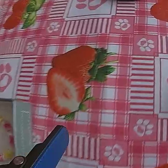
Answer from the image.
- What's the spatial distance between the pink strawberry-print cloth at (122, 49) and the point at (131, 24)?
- ~3.8 cm.
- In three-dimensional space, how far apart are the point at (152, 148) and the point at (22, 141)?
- ~14.4 cm.
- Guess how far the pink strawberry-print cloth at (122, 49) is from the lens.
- ~17.8 cm.
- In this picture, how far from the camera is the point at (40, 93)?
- ~19.6 cm.
